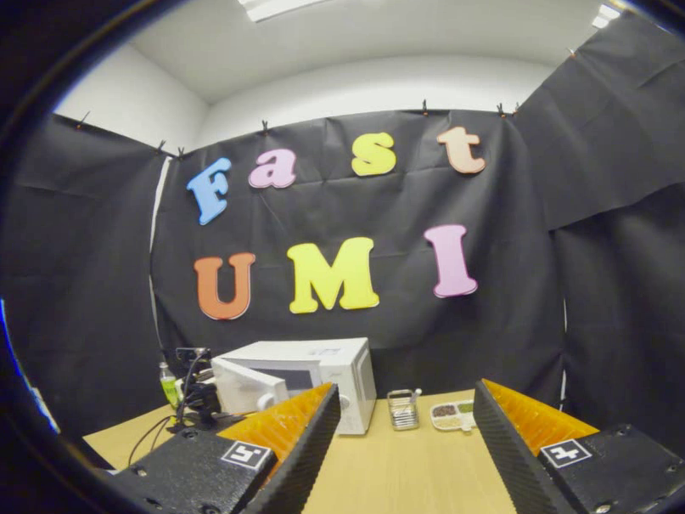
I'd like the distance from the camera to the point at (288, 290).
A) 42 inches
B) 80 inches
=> A)
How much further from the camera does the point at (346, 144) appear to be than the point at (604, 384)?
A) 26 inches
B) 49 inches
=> A)
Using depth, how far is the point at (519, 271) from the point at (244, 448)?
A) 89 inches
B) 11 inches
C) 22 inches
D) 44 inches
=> D)
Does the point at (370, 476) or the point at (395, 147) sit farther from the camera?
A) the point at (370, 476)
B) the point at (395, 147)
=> B)
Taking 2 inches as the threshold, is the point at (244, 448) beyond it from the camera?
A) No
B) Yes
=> B)
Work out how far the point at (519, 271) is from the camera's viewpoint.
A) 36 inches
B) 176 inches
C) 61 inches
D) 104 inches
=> A)
